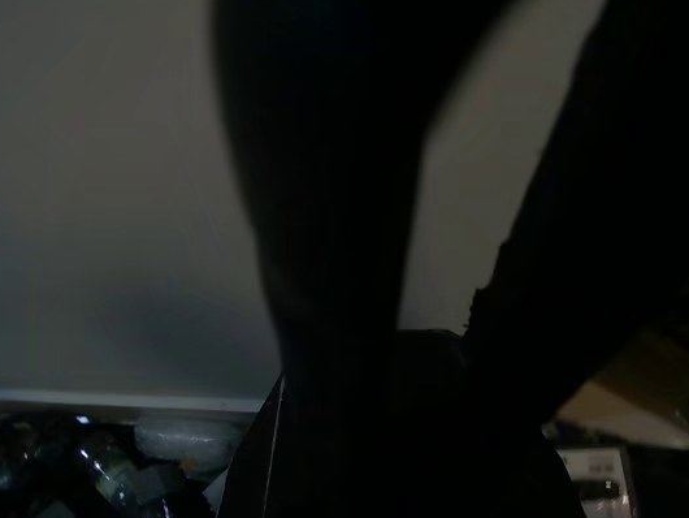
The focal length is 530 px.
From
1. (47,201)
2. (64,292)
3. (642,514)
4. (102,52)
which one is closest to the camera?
(102,52)

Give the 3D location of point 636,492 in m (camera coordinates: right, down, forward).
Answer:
(0.355, 0.284, 0.637)

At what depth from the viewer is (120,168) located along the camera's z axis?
29.2cm

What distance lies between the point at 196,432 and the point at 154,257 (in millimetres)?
392

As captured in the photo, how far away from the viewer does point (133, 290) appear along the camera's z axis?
16.35 inches

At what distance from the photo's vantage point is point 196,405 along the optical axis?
665mm

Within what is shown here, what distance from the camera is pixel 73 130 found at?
268 millimetres

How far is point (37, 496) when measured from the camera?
0.695 m

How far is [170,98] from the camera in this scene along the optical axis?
246mm

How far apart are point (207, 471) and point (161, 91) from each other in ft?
1.862

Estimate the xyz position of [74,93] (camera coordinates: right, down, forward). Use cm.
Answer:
(-13.0, -8.0, 24.7)

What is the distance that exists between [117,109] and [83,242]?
14.1 centimetres

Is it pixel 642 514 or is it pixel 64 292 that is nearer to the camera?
pixel 64 292

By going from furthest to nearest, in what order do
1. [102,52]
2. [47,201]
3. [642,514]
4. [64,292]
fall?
[642,514] → [64,292] → [47,201] → [102,52]

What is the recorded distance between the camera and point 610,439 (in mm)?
667

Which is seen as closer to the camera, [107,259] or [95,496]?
[107,259]

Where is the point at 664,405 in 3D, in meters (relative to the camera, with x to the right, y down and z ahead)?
(0.393, 0.180, 0.645)

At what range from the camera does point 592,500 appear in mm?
631

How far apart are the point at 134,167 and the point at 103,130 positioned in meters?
0.028

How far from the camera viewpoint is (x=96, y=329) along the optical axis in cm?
48.7

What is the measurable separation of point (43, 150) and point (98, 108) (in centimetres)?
5.4

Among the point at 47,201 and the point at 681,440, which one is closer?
the point at 47,201

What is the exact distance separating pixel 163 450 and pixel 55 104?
22.10 inches
